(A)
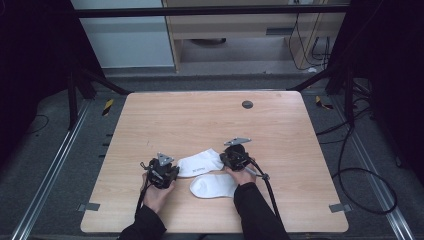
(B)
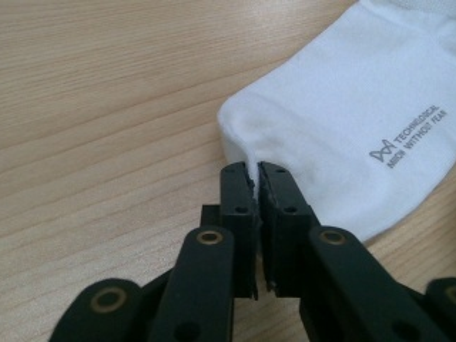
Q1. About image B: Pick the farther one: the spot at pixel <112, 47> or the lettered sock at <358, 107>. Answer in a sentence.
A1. Measured from the camera, the farther of the spot at pixel <112, 47> and the lettered sock at <358, 107> is the spot at pixel <112, 47>.

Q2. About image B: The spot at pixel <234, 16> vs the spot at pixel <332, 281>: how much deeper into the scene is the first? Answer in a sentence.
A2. The range offset of the spot at pixel <234, 16> beyond the spot at pixel <332, 281> is 10.6 centimeters.

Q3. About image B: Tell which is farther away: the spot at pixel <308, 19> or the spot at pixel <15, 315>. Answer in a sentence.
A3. When the spot at pixel <308, 19> and the spot at pixel <15, 315> are compared by camera distance, the farther is the spot at pixel <308, 19>.

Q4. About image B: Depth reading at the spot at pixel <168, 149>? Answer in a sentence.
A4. Relative to the camera, the spot at pixel <168, 149> sits at a depth of 12.6 centimeters.

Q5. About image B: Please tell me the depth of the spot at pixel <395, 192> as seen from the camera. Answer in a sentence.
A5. The spot at pixel <395, 192> appears at a camera distance of 10.3 centimeters.

